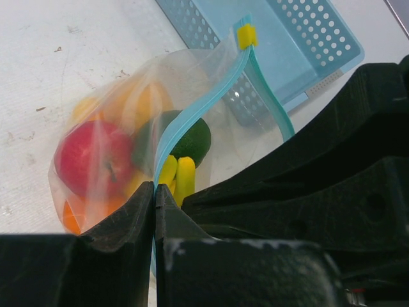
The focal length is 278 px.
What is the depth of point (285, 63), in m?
0.476
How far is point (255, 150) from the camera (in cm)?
43.0
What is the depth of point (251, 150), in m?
0.429
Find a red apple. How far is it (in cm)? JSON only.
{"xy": [87, 157], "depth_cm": 24.7}
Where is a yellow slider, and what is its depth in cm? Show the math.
Position in the image: (245, 35)
Endpoints: (245, 24), (248, 46)
Apparent size = sqrt((248 - 245)^2 + (46 - 24)^2) = 22 px
Physical size ≈ 1.4 cm
Distance = focal length * physical size / apparent size = 278 * 1.4 / 22 = 17.7 cm
